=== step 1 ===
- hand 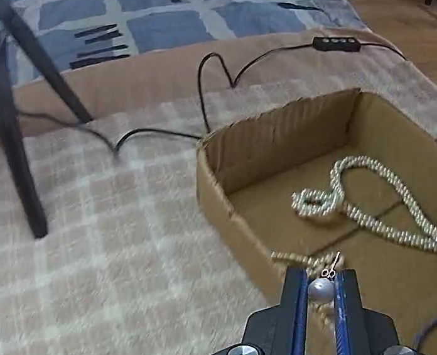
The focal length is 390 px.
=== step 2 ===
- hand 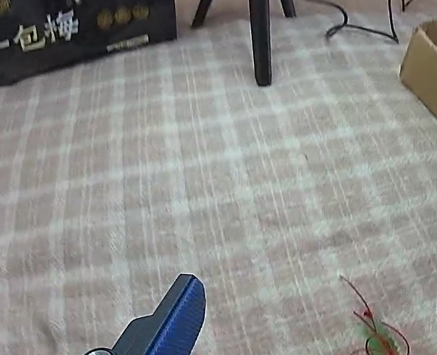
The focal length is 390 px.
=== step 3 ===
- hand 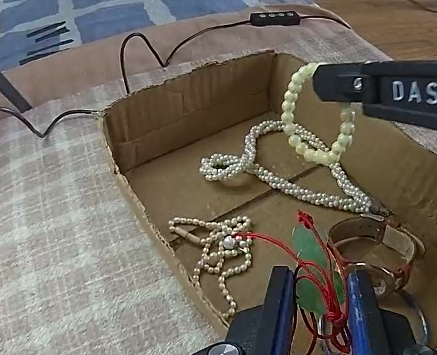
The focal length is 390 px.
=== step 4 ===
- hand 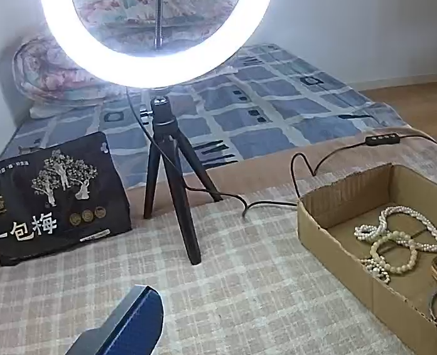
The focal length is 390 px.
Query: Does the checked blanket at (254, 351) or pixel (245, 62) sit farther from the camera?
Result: pixel (245, 62)
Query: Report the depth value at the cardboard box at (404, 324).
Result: 310 millimetres
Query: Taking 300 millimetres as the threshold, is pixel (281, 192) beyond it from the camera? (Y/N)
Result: Y
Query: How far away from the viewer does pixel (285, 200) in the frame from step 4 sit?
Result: 568 millimetres
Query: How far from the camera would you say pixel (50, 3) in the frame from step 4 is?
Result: 353 millimetres
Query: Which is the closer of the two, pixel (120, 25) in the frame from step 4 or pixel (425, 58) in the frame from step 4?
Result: pixel (120, 25) in the frame from step 4
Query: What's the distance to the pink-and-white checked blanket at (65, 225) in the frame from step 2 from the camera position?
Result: 280 millimetres
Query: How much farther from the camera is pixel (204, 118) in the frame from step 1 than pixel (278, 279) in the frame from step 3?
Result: 264 millimetres
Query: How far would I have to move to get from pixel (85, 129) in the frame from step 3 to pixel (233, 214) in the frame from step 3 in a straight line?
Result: 169 millimetres
